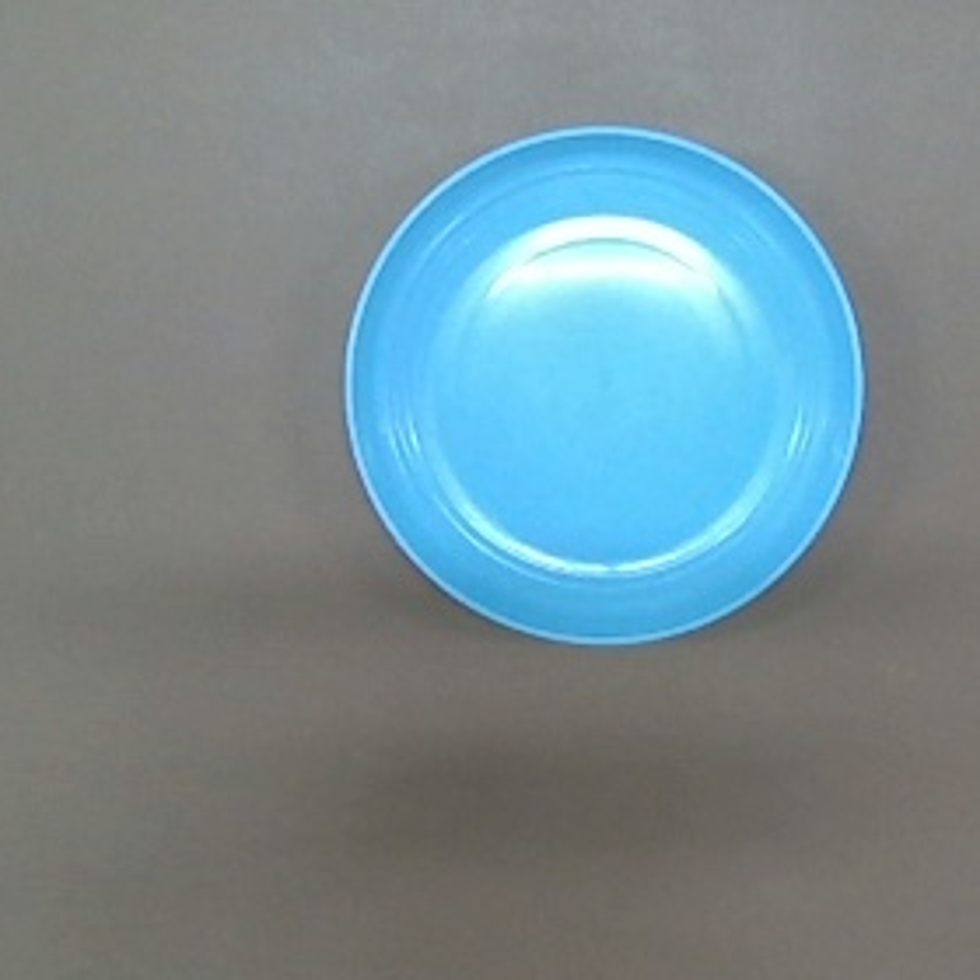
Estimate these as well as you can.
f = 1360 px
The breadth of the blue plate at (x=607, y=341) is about 198mm.
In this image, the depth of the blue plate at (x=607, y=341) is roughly 536mm.
